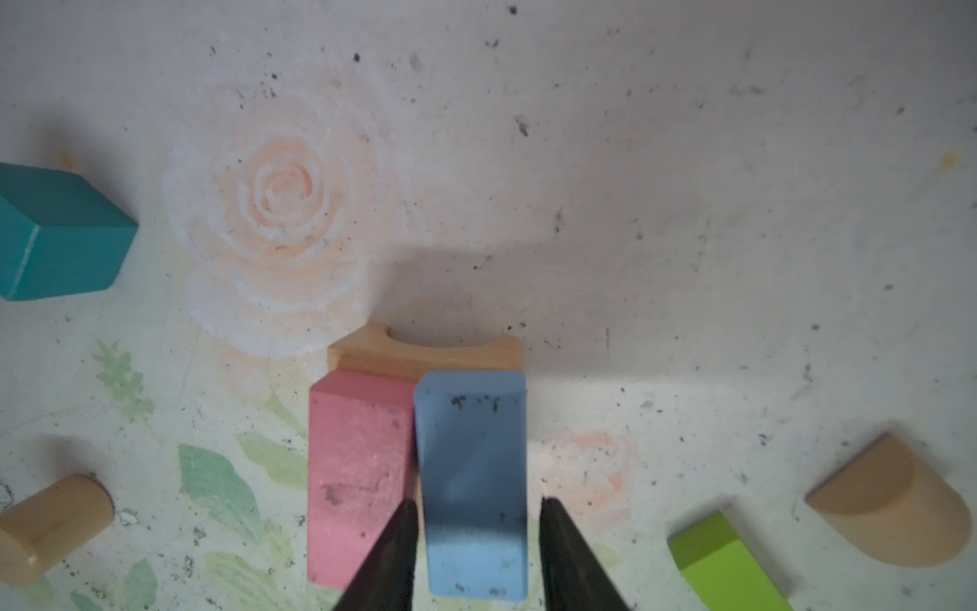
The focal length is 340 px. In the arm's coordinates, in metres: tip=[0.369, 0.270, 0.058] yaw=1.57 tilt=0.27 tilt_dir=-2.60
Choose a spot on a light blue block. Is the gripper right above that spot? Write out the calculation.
Light blue block: pixel (469, 406)
Going straight down, the gripper lands at: (475, 520)
Gap right in the picture: about -0.002 m
Gap up in the picture: about 0.032 m
Picture right, in the arm's axes = (cos(yaw), sin(yaw)) = (cos(1.57), sin(1.57)) = (0.001, 1.000)
Picture up, in the arm's axes = (-sin(yaw), cos(yaw)) = (-1.000, 0.001)
Move = gap right * picture right + gap up * picture up = -0.002 * (0.001, 1.000) + 0.032 * (-1.000, 0.001) = (-0.032, -0.002) m
Target = tip + move = (0.369, 0.270) + (-0.032, -0.002) = (0.337, 0.268) m
Length of the move = sqrt((-0.032)^2 + (-0.002)^2) = 0.032 m
Lined up (within 0.02 m)? 0.032 >= 0.02, so no
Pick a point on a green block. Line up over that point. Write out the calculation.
Green block: pixel (720, 569)
Going straight down, the gripper lands at: (475, 520)
Gap right in the picture: about 0.086 m
Gap up in the picture: about -0.040 m
Picture right, in the arm's axes = (cos(yaw), sin(yaw)) = (cos(1.57), sin(1.57)) = (0.001, 1.000)
Picture up, in the arm's axes = (-sin(yaw), cos(yaw)) = (-1.000, 0.001)
Move = gap right * picture right + gap up * picture up = 0.086 * (0.001, 1.000) + (-0.040) * (-1.000, 0.001) = (0.040, 0.086) m
Target = tip + move = (0.369, 0.270) + (0.040, 0.086) = (0.409, 0.356) m
Length of the move = sqrt(0.040^2 + 0.086^2) = 0.095 m
Lined up before moving (within 0.02 m)? 0.095 >= 0.02, so no
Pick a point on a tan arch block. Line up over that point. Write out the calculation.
Tan arch block: pixel (880, 501)
Going straight down, the gripper lands at: (475, 520)
Gap right in the picture: about 0.129 m
Gap up in the picture: about -0.007 m (measured in the arm's xy plane; from this camera angle, the point appears above the landing spot)
Picture right, in the arm's axes = (cos(yaw), sin(yaw)) = (cos(1.57), sin(1.57)) = (0.001, 1.000)
Picture up, in the arm's axes = (-sin(yaw), cos(yaw)) = (-1.000, 0.001)
Move = gap right * picture right + gap up * picture up = 0.129 * (0.001, 1.000) + (-0.007) * (-1.000, 0.001) = (0.007, 0.129) m
Target = tip + move = (0.369, 0.270) + (0.007, 0.129) = (0.376, 0.399) m
Length of the move = sqrt(0.007^2 + 0.129^2) = 0.129 m
Lined up before moving (within 0.02 m)? 0.129 >= 0.02, so no
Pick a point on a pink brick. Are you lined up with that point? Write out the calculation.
Pink brick: pixel (361, 406)
Going straight down, the gripper lands at: (475, 520)
Gap right in the picture: about -0.030 m
Gap up in the picture: about 0.031 m
Picture right, in the arm's axes = (cos(yaw), sin(yaw)) = (cos(1.57), sin(1.57)) = (0.001, 1.000)
Picture up, in the arm's axes = (-sin(yaw), cos(yaw)) = (-1.000, 0.001)
Move = gap right * picture right + gap up * picture up = -0.030 * (0.001, 1.000) + 0.031 * (-1.000, 0.001) = (-0.031, -0.030) m
Target = tip + move = (0.369, 0.270) + (-0.031, -0.030) = (0.338, 0.240) m
Length of the move = sqrt((-0.031)^2 + (-0.030)^2) = 0.043 m
Lined up (within 0.02 m)? 0.043 >= 0.02, so no
